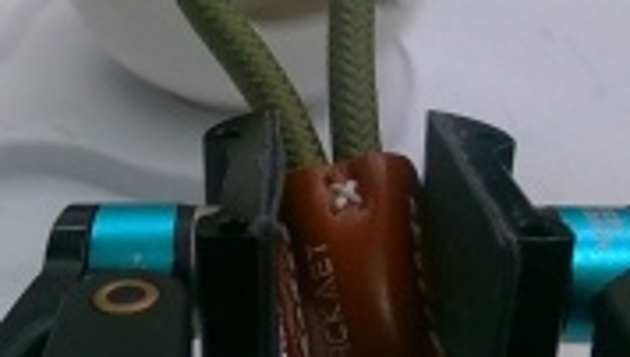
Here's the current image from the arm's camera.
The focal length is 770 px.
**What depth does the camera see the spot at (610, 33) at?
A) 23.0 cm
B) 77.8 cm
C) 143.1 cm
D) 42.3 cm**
D

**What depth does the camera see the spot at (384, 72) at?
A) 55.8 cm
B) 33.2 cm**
B

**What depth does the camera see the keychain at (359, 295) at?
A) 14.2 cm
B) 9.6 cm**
B

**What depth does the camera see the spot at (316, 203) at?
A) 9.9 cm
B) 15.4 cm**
A

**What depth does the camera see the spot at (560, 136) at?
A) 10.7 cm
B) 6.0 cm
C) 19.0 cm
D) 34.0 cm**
D

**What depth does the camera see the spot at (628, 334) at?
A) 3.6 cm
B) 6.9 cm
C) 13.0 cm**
B

